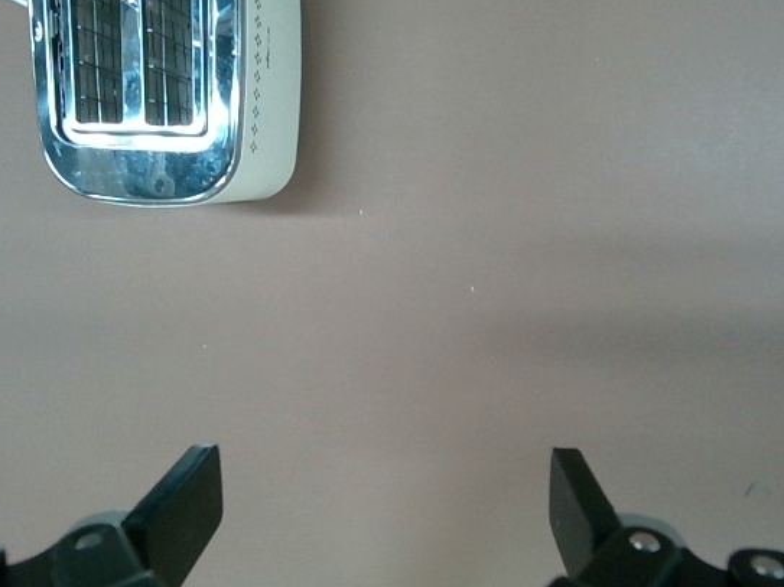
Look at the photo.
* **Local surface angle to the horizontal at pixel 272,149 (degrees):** 89
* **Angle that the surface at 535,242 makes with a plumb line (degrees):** 90
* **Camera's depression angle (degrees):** 78
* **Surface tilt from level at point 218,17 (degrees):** 1
